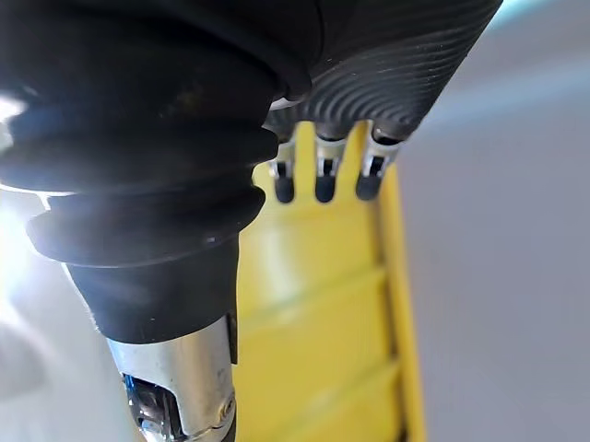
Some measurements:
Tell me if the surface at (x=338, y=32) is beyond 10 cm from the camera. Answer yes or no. no
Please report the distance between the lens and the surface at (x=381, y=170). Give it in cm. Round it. Estimated at 16 cm.
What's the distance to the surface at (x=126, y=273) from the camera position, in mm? The depth is 62 mm.
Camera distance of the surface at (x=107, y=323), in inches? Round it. I'd estimate 3 in.
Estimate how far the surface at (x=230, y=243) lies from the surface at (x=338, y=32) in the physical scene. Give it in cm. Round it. 6 cm or so.
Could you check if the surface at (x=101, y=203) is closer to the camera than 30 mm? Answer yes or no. no
